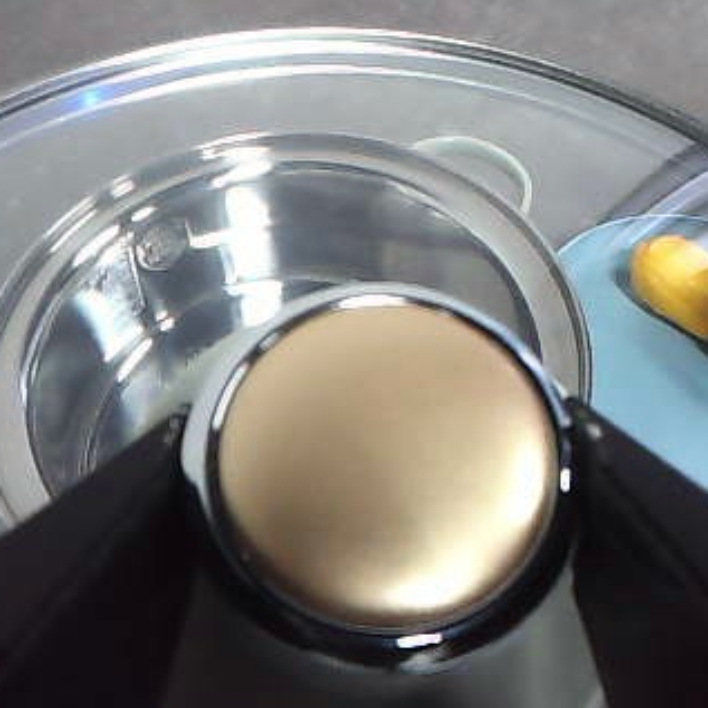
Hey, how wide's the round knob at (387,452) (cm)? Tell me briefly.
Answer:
A gripper closing on the round knob at (387,452) needs an opening of about 3.5 cm.
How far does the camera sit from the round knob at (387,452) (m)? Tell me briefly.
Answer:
The depth of the round knob at (387,452) is 0.104 m.
